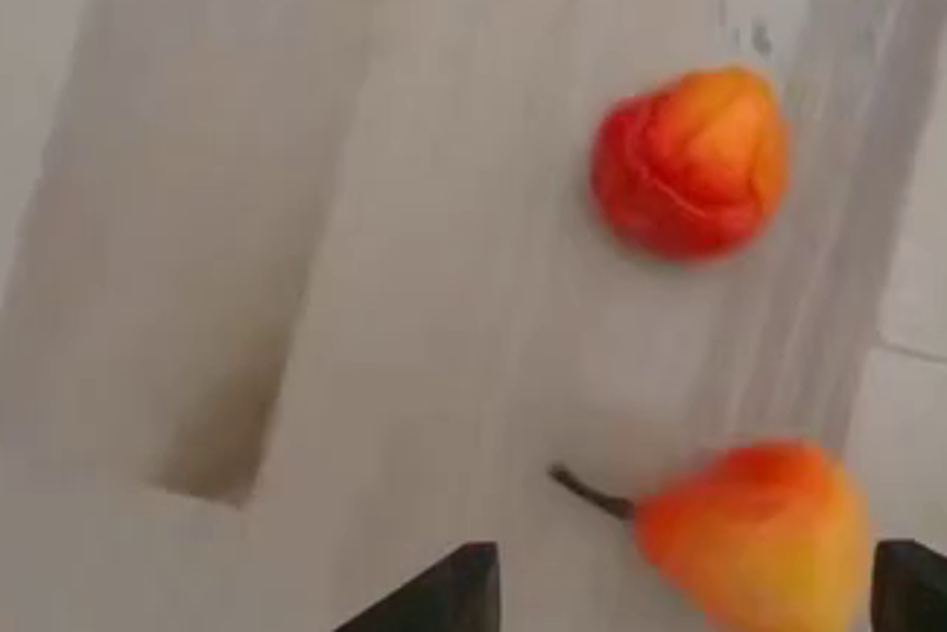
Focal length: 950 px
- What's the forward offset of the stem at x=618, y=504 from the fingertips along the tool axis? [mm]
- 47 mm
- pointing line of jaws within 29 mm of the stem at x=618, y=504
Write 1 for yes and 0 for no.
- 1
